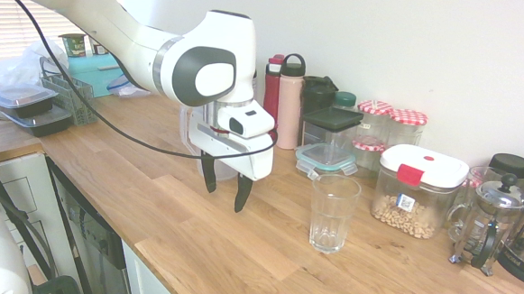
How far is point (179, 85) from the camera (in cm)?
47.0
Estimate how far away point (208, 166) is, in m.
0.699
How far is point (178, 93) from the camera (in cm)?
47.8
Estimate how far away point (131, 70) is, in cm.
53.1
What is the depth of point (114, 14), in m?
0.481
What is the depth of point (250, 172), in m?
0.590
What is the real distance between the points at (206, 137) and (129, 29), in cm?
22.6
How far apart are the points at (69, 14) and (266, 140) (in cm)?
32.0
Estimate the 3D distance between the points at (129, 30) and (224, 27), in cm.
13.7
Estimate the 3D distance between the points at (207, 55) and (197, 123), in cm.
21.1
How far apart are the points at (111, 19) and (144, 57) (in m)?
0.063
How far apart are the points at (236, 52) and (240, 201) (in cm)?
26.6
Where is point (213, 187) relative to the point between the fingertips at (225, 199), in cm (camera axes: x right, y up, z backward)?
-2.7, 2.5, -2.0
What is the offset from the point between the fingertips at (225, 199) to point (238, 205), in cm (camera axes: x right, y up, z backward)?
2.5, -0.7, 4.8
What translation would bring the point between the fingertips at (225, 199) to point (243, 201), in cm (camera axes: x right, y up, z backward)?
3.3, -0.1, 4.6
